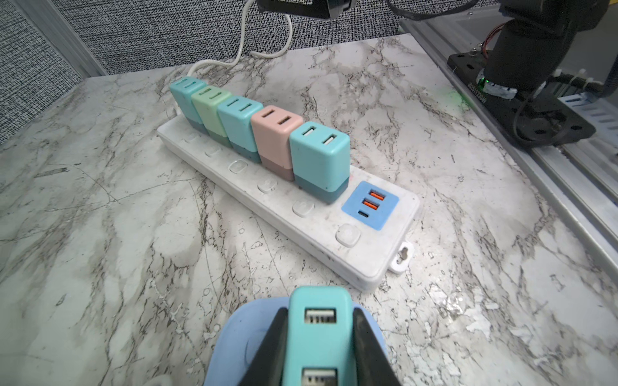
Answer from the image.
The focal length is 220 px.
camera-to-blue USB panel at x=369, y=206 distance:
0.157 meters
pixel x=468, y=287 depth (from camera):
0.148 meters
measured depth of the power strip at x=368, y=257:
0.135 meters
depth of pixel x=467, y=48:
0.358 meters
depth excess of pixel x=150, y=33 over pixel x=364, y=137:
0.225 meters
pixel x=239, y=61 range from camera:
0.385 meters
far object pixel x=357, y=280 vs pixel x=132, y=75:
pixel x=132, y=75
